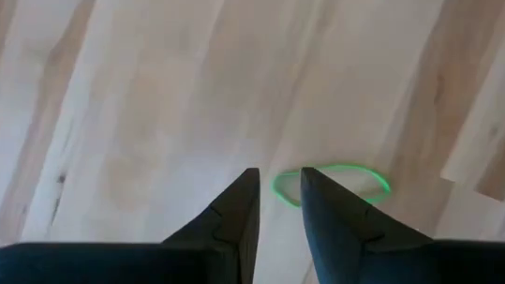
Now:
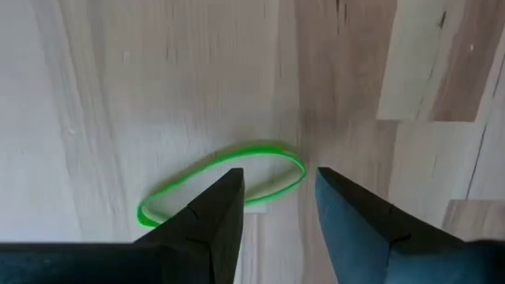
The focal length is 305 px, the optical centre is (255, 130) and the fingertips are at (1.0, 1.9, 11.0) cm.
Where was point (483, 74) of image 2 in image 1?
out of view
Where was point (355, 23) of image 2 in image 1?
[442, 117]
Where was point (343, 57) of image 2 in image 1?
[430, 132]
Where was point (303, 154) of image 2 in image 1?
[390, 179]
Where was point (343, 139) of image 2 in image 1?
[417, 179]
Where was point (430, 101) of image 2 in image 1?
[477, 178]
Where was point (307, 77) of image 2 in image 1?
[407, 135]
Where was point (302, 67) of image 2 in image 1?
[405, 128]
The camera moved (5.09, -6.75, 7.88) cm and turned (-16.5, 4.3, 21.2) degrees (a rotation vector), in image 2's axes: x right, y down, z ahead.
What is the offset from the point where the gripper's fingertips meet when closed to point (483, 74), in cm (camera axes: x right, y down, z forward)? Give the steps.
Match in image 1: out of view, so can't triangulate
Estimated depth ≈ 12.4 cm
Right of the camera = (x - centre x) · depth / focal length = (483 - 255) · 12.4 / 305 = 9.3 cm
Down from the camera = (y - centre y) · depth / focal length = (74 - 130) · 12.4 / 305 = -2.3 cm
From the fingertips = (right, down, depth) - fingertips = (9.3, -2.3, 12.4) - (1.0, 1.9, 11.0) = (8.3, -4.2, 1.4) cm
Between the fingers? no
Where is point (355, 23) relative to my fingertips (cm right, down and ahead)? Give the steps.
Match in image 1: (442, 117)
Lens distortion: small
With the camera's turn undone = (442, 117) rotated by (16.5, -4.3, -21.2) degrees = (392, -38)
Shift in y = -38 - 23 = -61 px
Pixels from centre = -38 - 130 = -168 px
Depth = (focal length · move down - pixels from centre · move ahead) / shift = (305 · (-6.75) - (-168) · 7.88) / (-61) = (-2058.75 - (-1323.84)) / (-61) = -734.91 / (-61) = 12.0 cm
Right of the camera = (x - centre x) · depth / focal length = (355 - 255) · 12.0 / 305 = 3.9 cm
Down from the camera = (y - centre y) · depth / focal length = (23 - 130) · 12.0 / 305 = -4.2 cm
From the fingertips = (right, down, depth) - fingertips = (3.9, -4.2, 12.0) - (1.0, 1.9, 11.0) = (2.9, -6.1, 1.0) cm
Between the fingers? no
